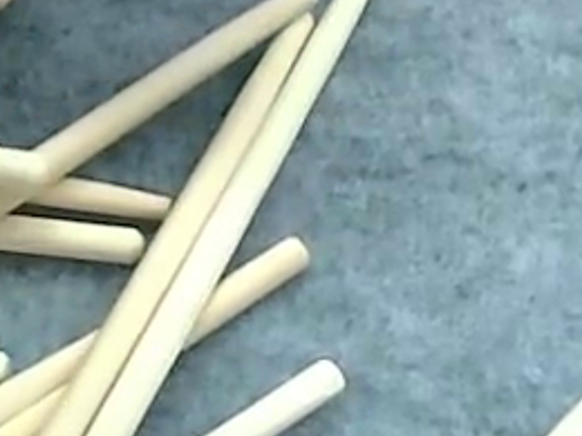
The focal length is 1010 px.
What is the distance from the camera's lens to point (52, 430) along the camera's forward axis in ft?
0.448

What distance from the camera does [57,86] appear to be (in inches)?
6.70

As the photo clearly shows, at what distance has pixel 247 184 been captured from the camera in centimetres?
15.8

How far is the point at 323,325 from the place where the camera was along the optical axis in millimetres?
157

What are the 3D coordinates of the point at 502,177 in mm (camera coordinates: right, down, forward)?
(35, -7, 168)

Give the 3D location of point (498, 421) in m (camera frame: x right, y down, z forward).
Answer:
(0.032, 0.031, 0.153)

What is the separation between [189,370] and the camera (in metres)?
0.153

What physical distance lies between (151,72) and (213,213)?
0.031 meters

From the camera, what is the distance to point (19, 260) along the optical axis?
0.158 metres

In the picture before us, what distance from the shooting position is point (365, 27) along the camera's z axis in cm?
17.8

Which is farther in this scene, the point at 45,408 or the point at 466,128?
the point at 466,128

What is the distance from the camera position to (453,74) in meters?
0.175

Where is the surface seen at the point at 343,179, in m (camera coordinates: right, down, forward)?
(0.009, -0.006, 0.166)

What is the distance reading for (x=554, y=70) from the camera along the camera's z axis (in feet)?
0.579

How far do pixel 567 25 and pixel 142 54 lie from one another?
7.3 cm

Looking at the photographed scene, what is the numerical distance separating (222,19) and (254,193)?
36 mm

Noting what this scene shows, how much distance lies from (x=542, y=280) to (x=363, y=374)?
0.033 meters

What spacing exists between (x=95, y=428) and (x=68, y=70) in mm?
64

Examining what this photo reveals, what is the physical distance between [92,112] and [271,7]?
0.035 metres

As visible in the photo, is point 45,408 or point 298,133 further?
point 298,133
